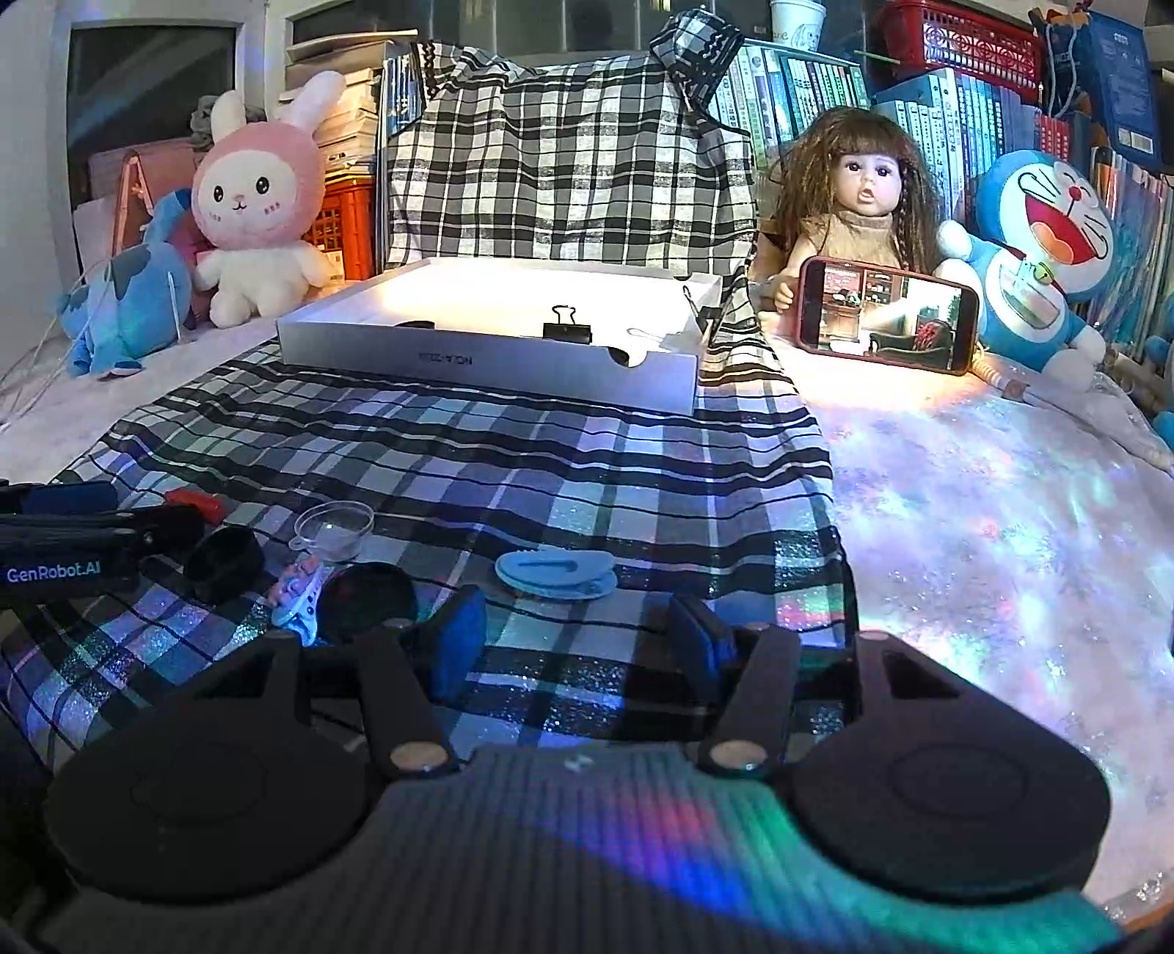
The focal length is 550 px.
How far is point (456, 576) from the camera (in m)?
0.182
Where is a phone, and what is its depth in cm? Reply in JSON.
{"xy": [884, 315], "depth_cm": 38.5}
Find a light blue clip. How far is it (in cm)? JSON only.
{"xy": [555, 572], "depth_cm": 18.2}
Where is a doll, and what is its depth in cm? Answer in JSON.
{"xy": [866, 213], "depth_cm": 40.4}
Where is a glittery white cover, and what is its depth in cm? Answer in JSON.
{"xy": [990, 528], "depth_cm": 20.2}
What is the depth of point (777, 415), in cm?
29.2
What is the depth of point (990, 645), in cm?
14.6
